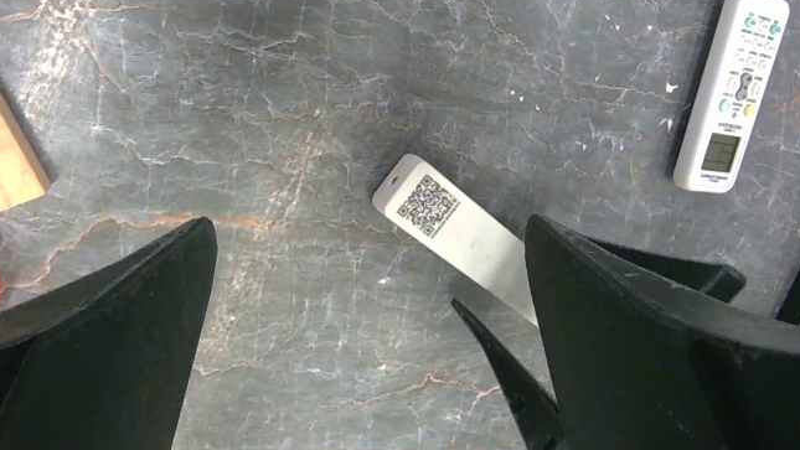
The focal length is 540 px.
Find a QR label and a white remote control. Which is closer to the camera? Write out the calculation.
QR label: pixel (431, 205), depth ≈ 28.1 cm
White remote control: pixel (752, 22), depth ≈ 33.1 cm
Compare the depths: 28.1 < 33.1
Answer: QR label
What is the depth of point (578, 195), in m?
0.346
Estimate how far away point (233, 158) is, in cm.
25.9
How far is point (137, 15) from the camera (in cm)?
22.9
